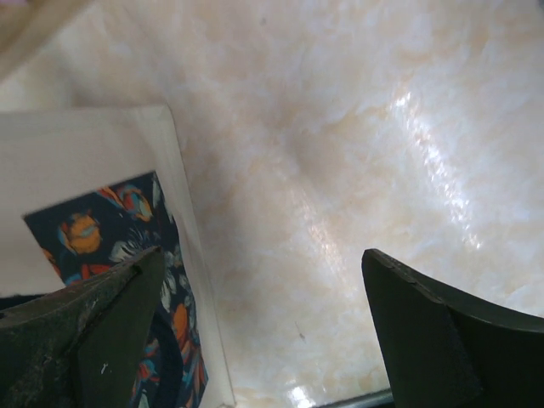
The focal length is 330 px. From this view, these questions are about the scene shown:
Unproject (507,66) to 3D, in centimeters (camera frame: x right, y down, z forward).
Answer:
(17.1, -10.2, 23.9)

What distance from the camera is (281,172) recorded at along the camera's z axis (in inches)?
11.73

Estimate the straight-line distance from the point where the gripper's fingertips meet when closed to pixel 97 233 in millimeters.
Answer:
125

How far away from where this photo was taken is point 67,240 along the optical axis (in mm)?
193

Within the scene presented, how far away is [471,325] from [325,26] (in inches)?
9.89

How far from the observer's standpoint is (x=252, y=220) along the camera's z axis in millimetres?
317

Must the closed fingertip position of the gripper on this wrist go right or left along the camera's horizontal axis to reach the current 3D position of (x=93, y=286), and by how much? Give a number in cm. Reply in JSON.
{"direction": "left", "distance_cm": 4.9}

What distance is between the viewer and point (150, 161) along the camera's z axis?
0.292 m

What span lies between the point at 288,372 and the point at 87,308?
31.5 centimetres

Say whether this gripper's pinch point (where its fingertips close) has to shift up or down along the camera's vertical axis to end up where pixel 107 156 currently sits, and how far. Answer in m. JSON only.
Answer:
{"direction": "up", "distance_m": 0.056}

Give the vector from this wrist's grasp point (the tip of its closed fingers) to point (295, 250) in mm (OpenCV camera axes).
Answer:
(26, 21, 166)

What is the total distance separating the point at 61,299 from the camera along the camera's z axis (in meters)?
0.087

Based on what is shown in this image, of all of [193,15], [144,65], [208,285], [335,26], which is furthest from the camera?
[208,285]

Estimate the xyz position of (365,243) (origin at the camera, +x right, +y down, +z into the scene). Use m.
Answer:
(0.084, 0.033, 0.298)

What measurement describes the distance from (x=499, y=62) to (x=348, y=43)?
11.0cm

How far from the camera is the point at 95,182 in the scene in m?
0.224

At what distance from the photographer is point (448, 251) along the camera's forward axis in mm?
283

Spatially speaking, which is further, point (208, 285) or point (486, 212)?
point (208, 285)

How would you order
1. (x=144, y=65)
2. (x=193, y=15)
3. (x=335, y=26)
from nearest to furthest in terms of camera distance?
1. (x=335, y=26)
2. (x=193, y=15)
3. (x=144, y=65)

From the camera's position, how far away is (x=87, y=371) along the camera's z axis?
8.6 centimetres

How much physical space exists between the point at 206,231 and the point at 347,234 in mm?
137

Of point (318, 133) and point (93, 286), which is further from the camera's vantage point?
point (318, 133)

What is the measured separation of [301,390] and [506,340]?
0.342 meters

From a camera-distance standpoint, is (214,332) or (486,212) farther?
(214,332)

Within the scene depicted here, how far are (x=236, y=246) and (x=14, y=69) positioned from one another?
283mm

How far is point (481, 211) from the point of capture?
26.9cm

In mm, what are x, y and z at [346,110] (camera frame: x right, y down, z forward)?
(61, -79, 272)
